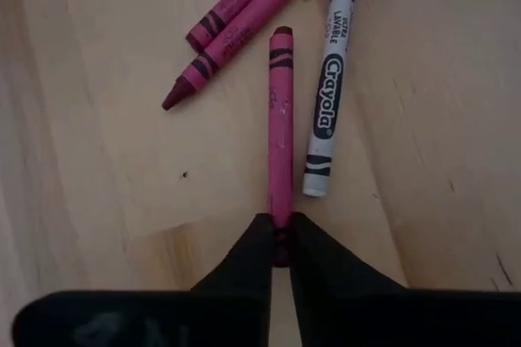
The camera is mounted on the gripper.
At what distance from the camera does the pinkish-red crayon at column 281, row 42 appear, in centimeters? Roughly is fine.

10 centimeters

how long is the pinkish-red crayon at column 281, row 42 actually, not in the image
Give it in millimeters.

74 millimeters

